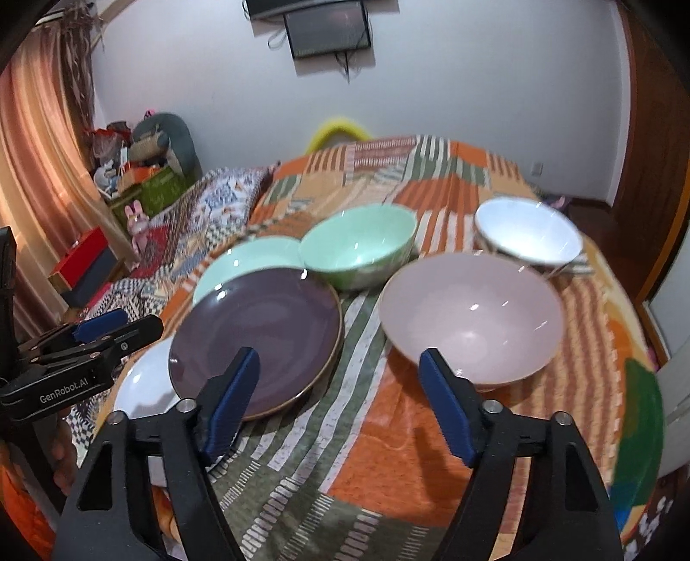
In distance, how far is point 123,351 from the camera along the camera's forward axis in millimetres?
122

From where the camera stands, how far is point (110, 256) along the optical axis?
0.765 meters

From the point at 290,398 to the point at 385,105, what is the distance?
1.440 meters

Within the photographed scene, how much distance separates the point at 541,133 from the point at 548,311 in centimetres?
168.2

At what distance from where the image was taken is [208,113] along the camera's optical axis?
1.190 metres

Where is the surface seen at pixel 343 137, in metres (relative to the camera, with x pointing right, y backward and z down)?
(0.033, -1.291, -0.809)

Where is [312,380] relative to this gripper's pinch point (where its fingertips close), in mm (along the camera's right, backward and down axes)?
(-20, -69, 36)

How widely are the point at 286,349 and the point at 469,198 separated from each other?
40.0 cm

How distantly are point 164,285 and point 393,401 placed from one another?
61.9 cm

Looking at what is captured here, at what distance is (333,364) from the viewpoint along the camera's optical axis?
0.227m

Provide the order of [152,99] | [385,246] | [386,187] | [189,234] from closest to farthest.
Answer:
1. [385,246]
2. [386,187]
3. [189,234]
4. [152,99]

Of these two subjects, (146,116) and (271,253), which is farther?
(146,116)

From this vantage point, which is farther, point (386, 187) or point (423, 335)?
point (386, 187)

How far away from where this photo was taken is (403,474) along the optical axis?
0.149 metres

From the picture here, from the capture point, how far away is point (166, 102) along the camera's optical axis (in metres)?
1.096

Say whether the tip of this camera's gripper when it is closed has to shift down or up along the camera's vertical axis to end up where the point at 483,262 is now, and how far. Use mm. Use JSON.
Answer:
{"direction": "up", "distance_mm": 60}

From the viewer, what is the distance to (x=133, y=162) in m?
1.122

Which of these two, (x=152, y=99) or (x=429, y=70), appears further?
(x=152, y=99)

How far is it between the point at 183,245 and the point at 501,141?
1.656 m

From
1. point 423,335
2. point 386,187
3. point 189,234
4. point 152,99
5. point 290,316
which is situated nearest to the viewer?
point 423,335

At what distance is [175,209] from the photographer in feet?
2.496

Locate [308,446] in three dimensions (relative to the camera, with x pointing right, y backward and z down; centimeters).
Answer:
(-2.3, -18.2, 12.5)

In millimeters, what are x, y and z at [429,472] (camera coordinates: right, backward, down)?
(63, -144, 129)

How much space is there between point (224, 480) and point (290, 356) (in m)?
0.134

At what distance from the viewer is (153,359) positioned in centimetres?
27.9

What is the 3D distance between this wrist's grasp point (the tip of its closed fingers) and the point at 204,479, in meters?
0.090

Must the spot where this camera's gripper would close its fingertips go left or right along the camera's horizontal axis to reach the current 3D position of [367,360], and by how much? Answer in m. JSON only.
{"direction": "right", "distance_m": 0.024}
